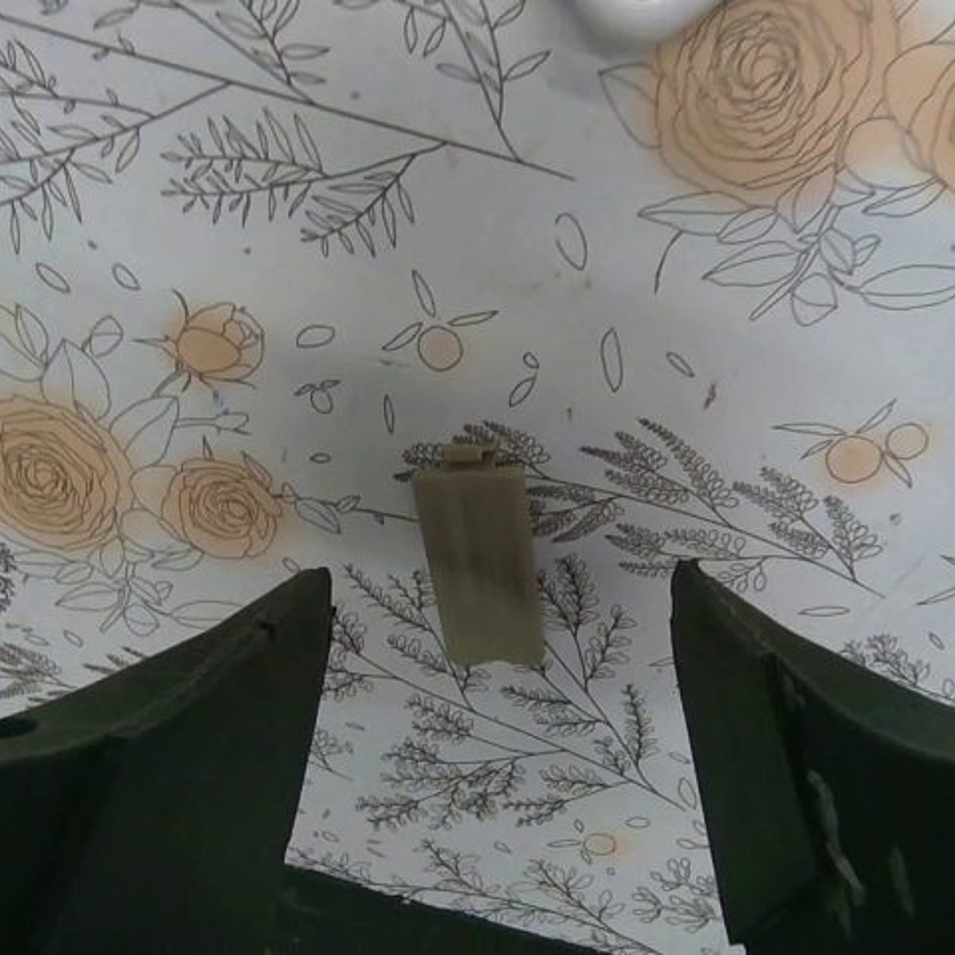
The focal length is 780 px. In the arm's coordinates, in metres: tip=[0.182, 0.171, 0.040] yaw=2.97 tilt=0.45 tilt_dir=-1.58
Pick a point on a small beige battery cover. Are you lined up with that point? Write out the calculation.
Small beige battery cover: at (482, 568)
Going straight down, the gripper lands at: (509, 535)
Error right in the image: about -0.007 m
Error up in the image: about -0.009 m
Image right, in the arm's axes = (cos(yaw), sin(yaw)) = (cos(2.97), sin(2.97)) = (-0.985, 0.171)
Image up, in the arm's axes = (-sin(yaw), cos(yaw)) = (-0.171, -0.985)
Move = error right * image right + error up * image up = -0.007 * (-0.985, 0.171) + (-0.009) * (-0.171, -0.985) = (0.008, 0.008) m
Target = tip + move = (0.182, 0.171) + (0.008, 0.008) = (0.190, 0.179) m
Distance to move = sqrt(0.008^2 + 0.008^2) = 0.011 m
Lined up (within 0.02 m)? 0.011 < 0.02, so yes
